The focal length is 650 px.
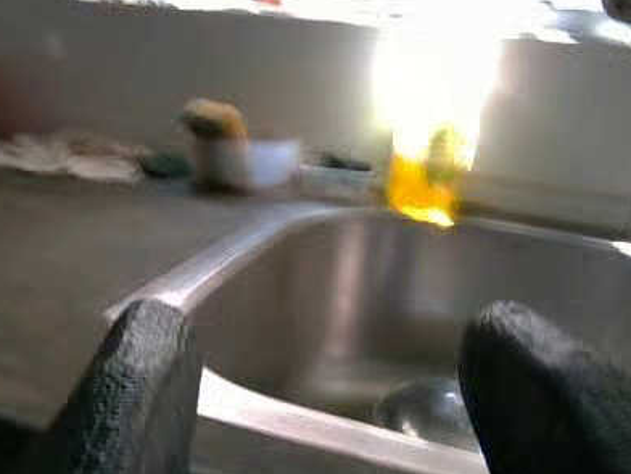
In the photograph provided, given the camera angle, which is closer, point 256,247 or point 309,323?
point 256,247

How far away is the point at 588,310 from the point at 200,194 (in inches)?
15.91

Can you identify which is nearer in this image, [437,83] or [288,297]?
[288,297]

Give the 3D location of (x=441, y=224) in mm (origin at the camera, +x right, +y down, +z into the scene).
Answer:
(129, -11, 684)

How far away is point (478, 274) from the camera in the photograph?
68.4 centimetres

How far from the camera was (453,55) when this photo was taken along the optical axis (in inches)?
27.99

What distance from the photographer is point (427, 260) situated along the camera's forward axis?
0.685 meters

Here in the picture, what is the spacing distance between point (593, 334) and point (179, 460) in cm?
65.2

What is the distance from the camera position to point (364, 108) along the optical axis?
74.6cm

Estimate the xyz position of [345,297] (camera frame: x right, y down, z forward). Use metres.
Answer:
(0.028, 0.061, 0.654)

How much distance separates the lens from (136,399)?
0.070 metres

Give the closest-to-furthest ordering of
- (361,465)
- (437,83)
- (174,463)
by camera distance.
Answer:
1. (174,463)
2. (361,465)
3. (437,83)

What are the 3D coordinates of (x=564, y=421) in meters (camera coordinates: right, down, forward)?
(0.028, 0.021, 0.073)

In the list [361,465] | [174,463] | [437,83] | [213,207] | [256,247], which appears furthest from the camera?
[437,83]

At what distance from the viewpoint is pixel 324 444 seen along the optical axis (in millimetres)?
250

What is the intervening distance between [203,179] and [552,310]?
1.270 ft

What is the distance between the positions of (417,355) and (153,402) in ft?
2.100

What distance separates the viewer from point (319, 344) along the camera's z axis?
0.641m

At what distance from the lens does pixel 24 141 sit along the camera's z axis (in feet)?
2.636

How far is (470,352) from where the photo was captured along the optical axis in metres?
0.104

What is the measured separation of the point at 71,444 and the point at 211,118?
2.052ft

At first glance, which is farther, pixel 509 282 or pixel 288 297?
pixel 509 282

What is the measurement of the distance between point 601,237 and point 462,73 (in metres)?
0.222
